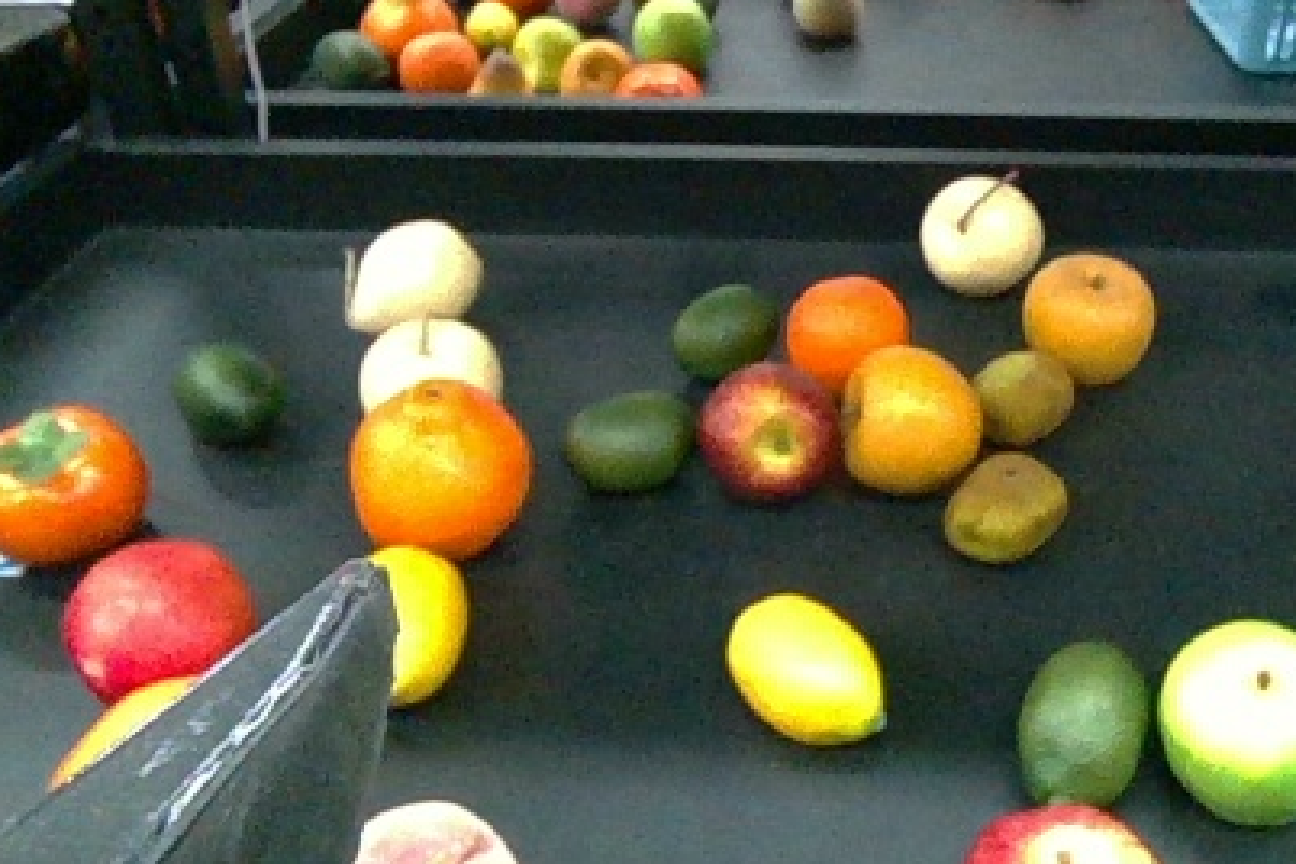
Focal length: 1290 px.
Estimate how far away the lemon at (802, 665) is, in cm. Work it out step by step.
Actual size ≈ 8.0 cm
Edge pixels: (768, 596), (841, 743)
Size in pixels = √((841 - 768)² + (743 - 596)²) = 164 px
Depth = focal length · actual size / size in pixels = 1290 · 8.0 / 164 = 62.9 cm
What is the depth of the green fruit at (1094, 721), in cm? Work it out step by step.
Actual size ≈ 5.7 cm
Edge pixels: (1020, 717), (1149, 725)
Size in pixels = √((1149 - 1020)² + (725 - 717)²) = 129 px
Depth = focal length · actual size / size in pixels = 1290 · 5.7 / 129 = 57.0 cm
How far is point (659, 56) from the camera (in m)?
1.352
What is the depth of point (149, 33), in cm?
100.5
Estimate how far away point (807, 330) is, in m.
0.832
